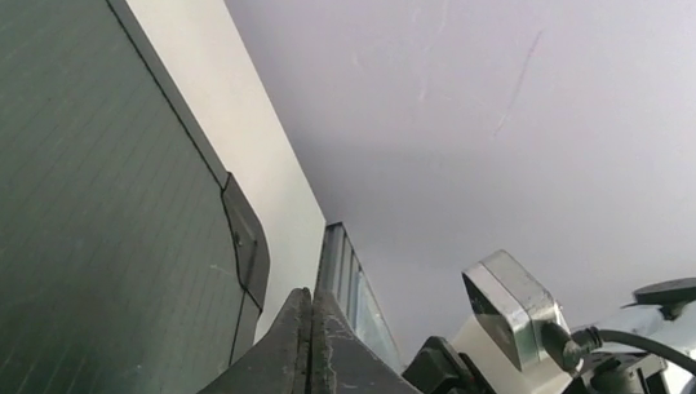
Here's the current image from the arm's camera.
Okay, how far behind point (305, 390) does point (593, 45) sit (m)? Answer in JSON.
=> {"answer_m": 0.567}
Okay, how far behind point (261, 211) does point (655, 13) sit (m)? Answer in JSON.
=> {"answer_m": 0.143}
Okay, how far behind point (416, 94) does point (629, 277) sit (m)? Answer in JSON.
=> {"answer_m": 0.107}
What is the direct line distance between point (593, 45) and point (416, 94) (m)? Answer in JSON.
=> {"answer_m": 0.202}
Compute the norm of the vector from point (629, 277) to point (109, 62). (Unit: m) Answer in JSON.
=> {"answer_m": 0.740}
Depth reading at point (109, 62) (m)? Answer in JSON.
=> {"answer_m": 0.322}
